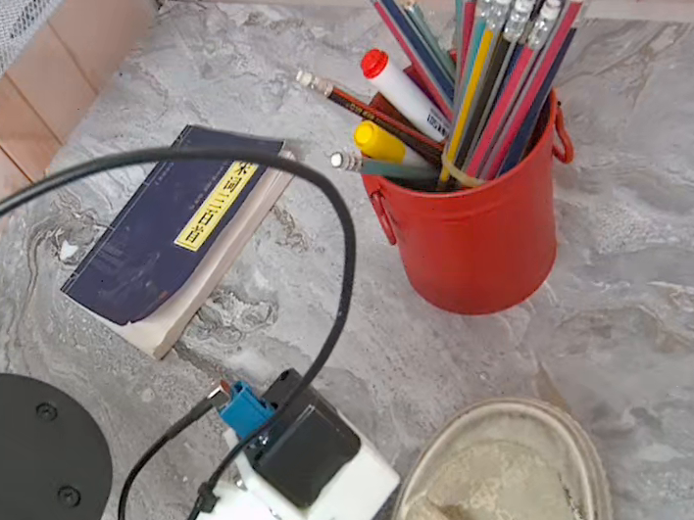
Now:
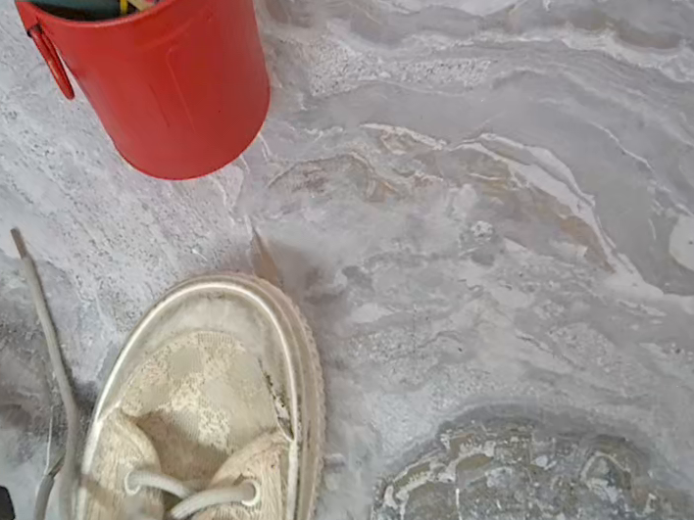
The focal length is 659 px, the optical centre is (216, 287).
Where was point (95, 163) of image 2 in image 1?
[391, 294]
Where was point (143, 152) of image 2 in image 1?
[441, 290]
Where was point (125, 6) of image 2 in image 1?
[447, 178]
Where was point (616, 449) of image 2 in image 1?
out of view
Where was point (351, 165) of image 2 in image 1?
[639, 317]
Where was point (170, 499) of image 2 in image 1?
out of view
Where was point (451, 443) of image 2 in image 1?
out of view
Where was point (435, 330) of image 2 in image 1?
out of view
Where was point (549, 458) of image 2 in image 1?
out of view
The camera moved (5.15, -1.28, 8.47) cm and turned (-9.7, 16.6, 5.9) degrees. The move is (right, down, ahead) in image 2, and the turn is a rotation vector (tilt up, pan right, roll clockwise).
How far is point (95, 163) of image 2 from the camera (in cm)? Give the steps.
In image 1: (391, 294)
Lens distortion: small, but non-square pixels can throw off triangulation
Depth ≈ 36.8 cm
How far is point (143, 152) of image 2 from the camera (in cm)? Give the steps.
In image 1: (441, 290)
Lens distortion: small, but non-square pixels can throw off triangulation
Depth ≈ 33.0 cm
